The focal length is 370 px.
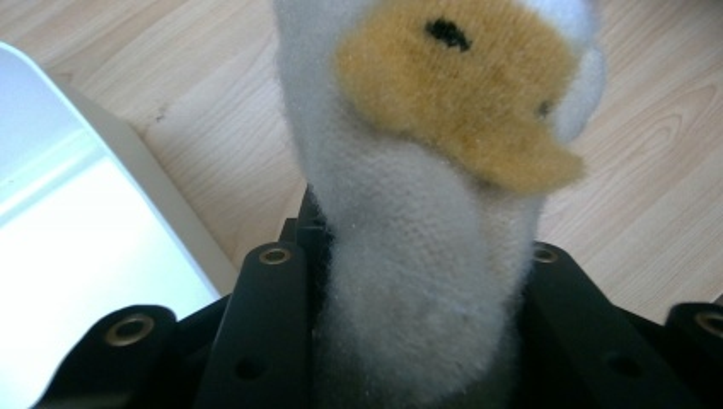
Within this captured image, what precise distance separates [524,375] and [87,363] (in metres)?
0.072

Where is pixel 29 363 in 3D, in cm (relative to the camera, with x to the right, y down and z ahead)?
(-21.6, 10.3, 23.9)

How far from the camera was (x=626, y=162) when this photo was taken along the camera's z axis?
27.3 cm

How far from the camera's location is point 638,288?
268 mm

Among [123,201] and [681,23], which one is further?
[681,23]

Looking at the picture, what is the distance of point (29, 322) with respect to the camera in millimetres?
241

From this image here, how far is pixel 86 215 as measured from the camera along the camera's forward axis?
248 mm

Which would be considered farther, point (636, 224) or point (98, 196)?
point (636, 224)

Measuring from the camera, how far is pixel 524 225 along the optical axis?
6.7cm

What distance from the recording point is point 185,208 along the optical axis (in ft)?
0.763

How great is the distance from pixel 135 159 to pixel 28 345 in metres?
0.154

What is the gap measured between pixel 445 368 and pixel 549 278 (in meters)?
0.028

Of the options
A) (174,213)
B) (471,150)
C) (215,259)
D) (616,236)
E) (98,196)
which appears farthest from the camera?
(616,236)

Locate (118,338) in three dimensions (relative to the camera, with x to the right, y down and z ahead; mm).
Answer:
(-40, 22, 60)

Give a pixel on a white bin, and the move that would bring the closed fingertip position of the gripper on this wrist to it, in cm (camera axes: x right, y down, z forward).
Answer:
(77, 230), offset (-20.1, 1.6, 13.5)

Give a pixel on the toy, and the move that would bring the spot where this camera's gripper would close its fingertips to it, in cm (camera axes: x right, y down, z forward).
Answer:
(427,186), offset (0.1, -0.5, -5.0)

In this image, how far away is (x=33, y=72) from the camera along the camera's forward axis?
18.0 centimetres

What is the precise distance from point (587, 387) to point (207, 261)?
0.183 meters

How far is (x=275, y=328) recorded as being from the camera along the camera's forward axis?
5.9 centimetres
